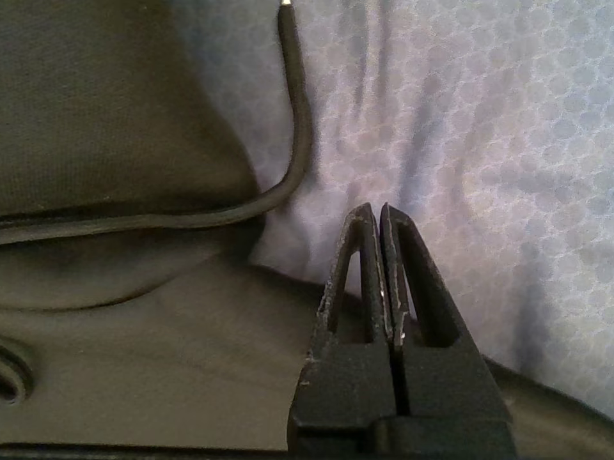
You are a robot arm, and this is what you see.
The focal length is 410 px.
(1) Say whether pixel (299, 342) is located less than 160 mm from the camera that shot this.
A) No B) Yes
Solution: B
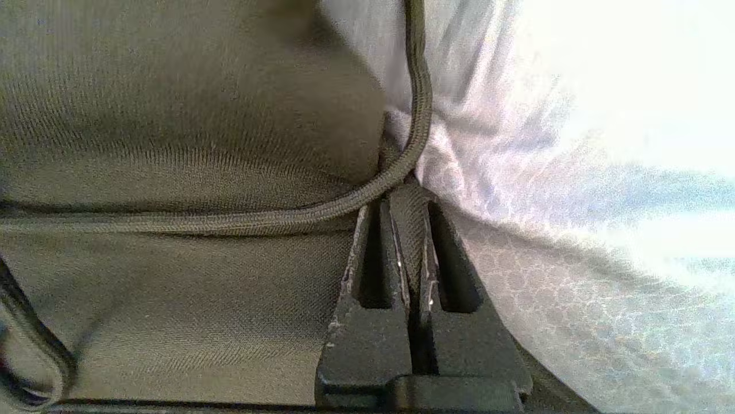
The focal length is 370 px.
(2) Say whether the drawstring at (275, 218) is located less than 87 mm from the camera that shot this.
A) Yes B) No
Solution: B
